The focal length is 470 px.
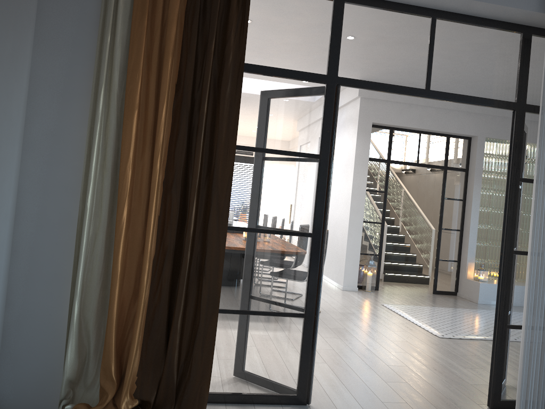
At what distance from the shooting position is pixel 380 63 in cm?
316

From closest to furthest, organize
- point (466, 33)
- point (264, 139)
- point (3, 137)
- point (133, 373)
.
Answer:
1. point (3, 137)
2. point (133, 373)
3. point (264, 139)
4. point (466, 33)

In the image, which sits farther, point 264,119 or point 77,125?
point 264,119

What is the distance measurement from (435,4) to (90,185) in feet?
8.11

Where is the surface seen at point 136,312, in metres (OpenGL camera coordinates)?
(-0.72, -0.64, -2.51)

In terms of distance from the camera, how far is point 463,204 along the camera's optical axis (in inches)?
316

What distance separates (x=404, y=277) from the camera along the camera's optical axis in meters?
8.86

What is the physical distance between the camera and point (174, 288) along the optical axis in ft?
8.61

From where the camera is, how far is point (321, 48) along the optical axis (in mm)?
3088

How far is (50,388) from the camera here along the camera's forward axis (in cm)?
259

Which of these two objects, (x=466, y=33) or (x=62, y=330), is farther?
(x=466, y=33)

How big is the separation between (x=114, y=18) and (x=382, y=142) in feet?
19.1

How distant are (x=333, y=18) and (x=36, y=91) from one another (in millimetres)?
1860

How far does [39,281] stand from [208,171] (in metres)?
1.11

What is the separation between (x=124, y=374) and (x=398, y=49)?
263 cm

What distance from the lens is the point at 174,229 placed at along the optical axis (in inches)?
102

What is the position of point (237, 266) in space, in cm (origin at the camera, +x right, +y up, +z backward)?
(-22, -47, -299)

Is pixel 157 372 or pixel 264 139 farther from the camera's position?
pixel 264 139

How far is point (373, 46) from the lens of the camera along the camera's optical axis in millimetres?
3149

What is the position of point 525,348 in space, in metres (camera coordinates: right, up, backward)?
(1.62, -1.00, -3.03)

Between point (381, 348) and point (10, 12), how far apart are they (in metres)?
3.97

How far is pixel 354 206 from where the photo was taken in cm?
749

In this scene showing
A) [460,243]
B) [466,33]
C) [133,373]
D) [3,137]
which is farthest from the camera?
[460,243]
